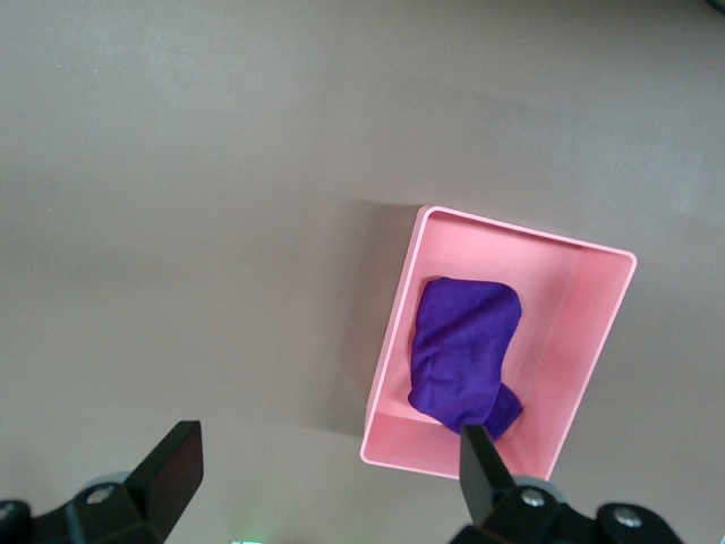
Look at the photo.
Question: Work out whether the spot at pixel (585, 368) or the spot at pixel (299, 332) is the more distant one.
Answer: Of the spot at pixel (585, 368) and the spot at pixel (299, 332), the one farther from the camera is the spot at pixel (299, 332).

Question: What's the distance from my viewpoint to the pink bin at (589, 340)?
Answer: In camera coordinates, the pink bin at (589, 340) has a depth of 51.8 cm.

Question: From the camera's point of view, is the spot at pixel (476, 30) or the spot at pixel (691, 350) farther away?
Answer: As for the spot at pixel (691, 350) and the spot at pixel (476, 30), the farther away is the spot at pixel (691, 350).

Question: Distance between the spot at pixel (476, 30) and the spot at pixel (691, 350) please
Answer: The distance from the spot at pixel (476, 30) to the spot at pixel (691, 350) is 52.6 cm.

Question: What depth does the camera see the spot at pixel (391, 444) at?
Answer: The camera is separated from the spot at pixel (391, 444) by 57.2 cm.

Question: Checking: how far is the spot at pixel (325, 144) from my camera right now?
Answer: Along the camera's viewing axis, the spot at pixel (325, 144) is 53.2 cm out.

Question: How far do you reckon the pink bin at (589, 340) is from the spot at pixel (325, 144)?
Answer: The direct distance between the pink bin at (589, 340) and the spot at pixel (325, 144) works out to 39.4 cm.

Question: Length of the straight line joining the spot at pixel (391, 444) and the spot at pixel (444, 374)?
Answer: The spot at pixel (391, 444) and the spot at pixel (444, 374) sit about 11.5 cm from each other.

